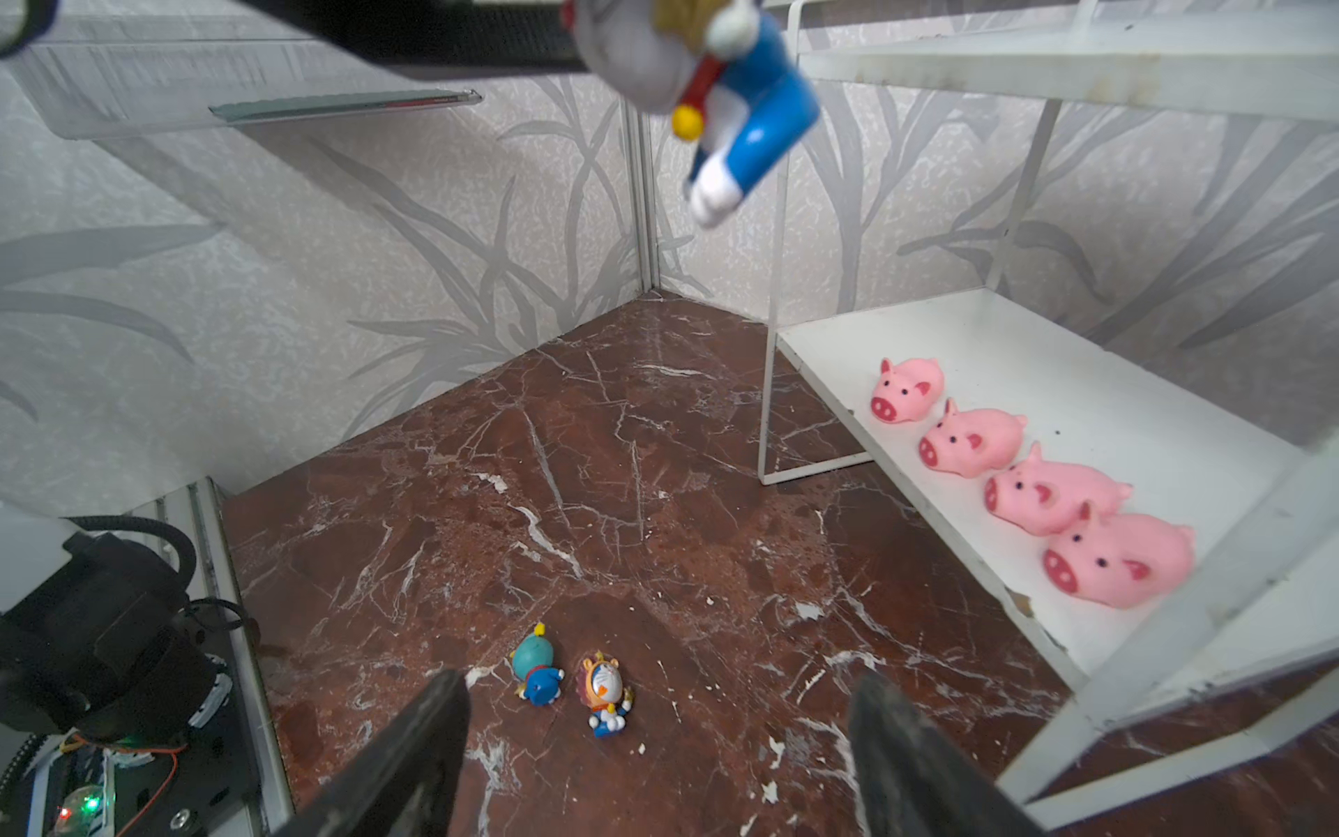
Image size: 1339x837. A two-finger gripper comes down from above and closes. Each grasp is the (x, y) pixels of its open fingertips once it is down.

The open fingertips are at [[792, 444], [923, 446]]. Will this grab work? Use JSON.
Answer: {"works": false, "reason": "misses"}

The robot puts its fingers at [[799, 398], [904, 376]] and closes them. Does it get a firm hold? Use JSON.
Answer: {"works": false, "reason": "slips"}

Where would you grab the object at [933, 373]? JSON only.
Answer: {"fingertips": [[852, 414], [964, 393]]}

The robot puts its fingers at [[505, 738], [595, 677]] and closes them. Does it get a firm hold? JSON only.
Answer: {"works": false, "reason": "finger_hits_object"}

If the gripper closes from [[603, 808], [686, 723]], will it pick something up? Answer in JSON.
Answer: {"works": false, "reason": "misses"}

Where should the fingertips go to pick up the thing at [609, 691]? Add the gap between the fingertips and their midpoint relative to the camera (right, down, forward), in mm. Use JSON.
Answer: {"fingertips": [[568, 694], [642, 706]], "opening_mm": 54, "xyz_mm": [-33, 183, 332]}

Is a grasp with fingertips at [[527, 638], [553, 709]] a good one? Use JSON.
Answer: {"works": true}

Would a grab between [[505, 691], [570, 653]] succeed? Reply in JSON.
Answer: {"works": true}

